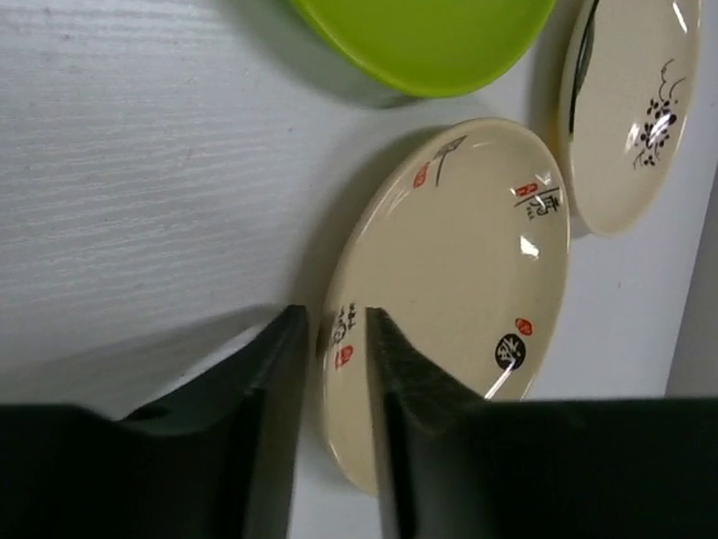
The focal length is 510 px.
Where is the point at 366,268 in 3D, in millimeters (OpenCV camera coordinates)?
(3, 0, 167)

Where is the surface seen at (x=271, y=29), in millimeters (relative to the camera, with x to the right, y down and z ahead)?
(-23, -62, 128)

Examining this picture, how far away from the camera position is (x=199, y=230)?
0.13 metres

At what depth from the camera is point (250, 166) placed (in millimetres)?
134

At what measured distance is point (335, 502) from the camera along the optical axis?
0.645 feet

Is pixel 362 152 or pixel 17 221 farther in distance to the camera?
pixel 362 152

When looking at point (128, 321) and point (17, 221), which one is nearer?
point (17, 221)

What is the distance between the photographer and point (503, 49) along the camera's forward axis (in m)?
0.17

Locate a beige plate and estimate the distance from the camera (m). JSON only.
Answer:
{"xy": [465, 254], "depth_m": 0.202}

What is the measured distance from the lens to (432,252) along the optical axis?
0.19 meters

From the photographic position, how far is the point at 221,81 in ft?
0.40

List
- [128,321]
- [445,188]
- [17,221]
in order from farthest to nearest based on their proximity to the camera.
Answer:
[445,188] > [128,321] > [17,221]

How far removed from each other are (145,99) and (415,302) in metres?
0.12

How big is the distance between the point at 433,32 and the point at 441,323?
0.11 m

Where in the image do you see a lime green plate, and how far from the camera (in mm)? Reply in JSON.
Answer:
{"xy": [427, 9], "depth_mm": 153}

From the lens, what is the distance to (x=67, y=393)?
0.386 ft

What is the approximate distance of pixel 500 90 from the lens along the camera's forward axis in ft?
0.65

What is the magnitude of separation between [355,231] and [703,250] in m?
0.47

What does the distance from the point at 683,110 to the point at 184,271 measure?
31.3cm
